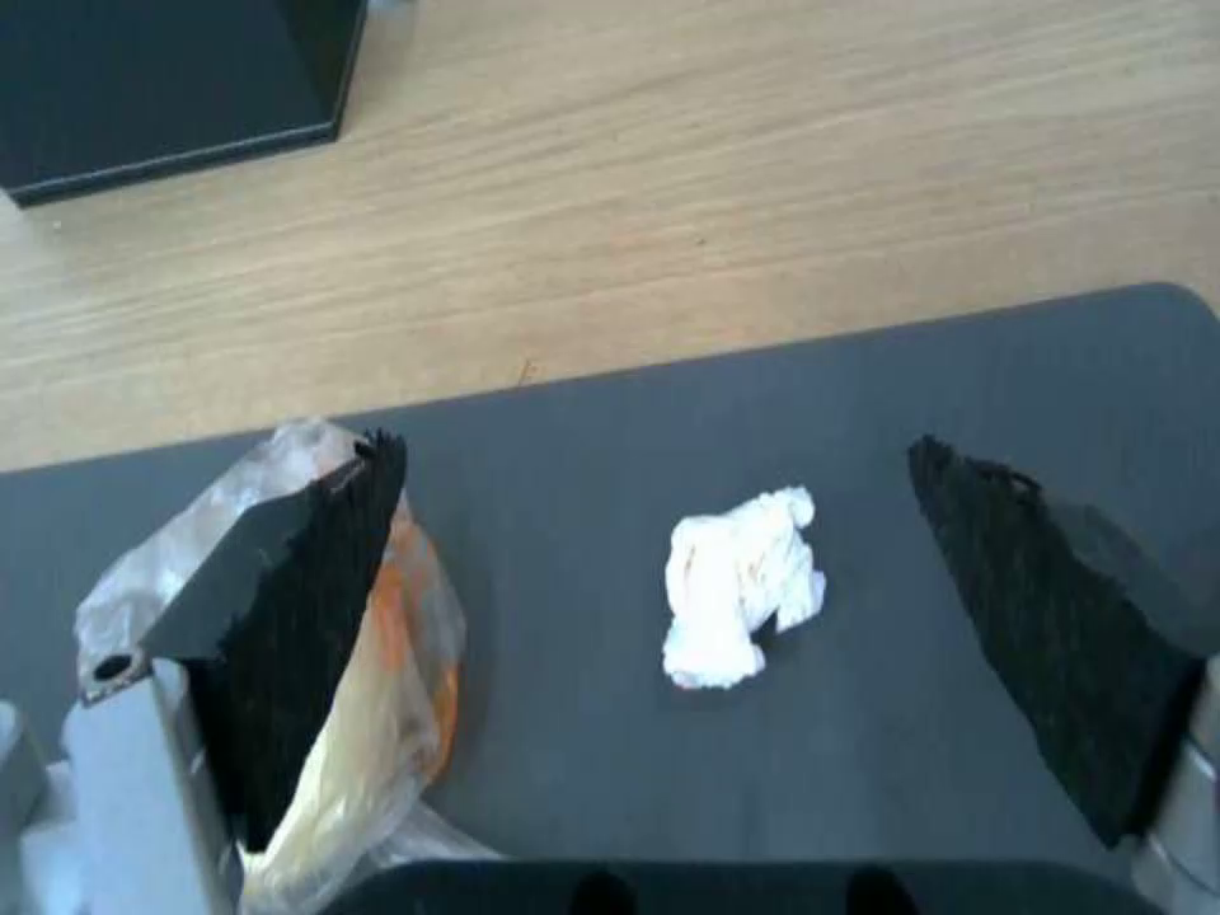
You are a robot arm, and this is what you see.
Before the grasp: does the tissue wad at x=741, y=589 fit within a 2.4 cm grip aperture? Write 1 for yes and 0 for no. 0
